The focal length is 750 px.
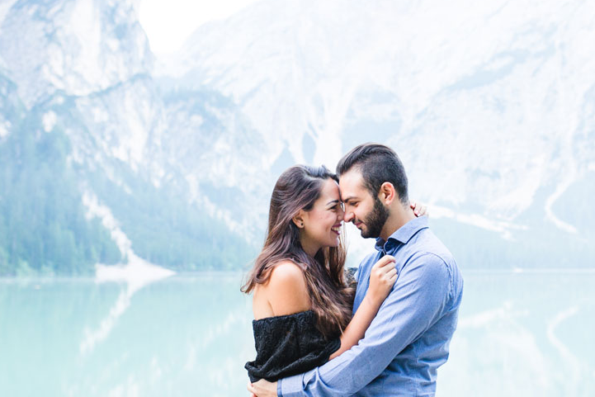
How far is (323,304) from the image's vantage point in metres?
2.59

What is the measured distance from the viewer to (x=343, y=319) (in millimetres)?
2598

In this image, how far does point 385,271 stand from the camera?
7.90 ft

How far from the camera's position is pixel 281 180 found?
109 inches

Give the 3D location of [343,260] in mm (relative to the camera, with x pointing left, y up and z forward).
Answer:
(-182, -243, 2941)

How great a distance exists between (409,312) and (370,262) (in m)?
0.66

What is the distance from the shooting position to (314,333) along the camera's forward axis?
2.55 metres

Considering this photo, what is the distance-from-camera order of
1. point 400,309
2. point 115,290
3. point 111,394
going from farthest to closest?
point 115,290, point 111,394, point 400,309

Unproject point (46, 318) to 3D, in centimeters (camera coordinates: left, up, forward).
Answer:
(700, -336, 2151)

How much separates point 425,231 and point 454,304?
26 cm

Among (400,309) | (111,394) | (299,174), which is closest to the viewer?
(400,309)

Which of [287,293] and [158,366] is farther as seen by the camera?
[158,366]

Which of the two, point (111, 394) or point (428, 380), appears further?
point (111, 394)

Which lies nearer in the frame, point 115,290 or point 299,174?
point 299,174

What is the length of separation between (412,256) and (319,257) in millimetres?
594

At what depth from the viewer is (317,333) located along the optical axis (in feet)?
8.36

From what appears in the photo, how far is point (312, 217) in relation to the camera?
2.77 metres

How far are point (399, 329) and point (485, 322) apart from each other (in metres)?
19.9

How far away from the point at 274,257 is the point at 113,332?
53.2 feet

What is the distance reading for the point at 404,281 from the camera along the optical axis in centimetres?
232

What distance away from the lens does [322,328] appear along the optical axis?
257 cm

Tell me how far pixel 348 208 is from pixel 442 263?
42cm

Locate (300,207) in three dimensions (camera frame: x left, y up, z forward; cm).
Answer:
(-1, -3, 273)
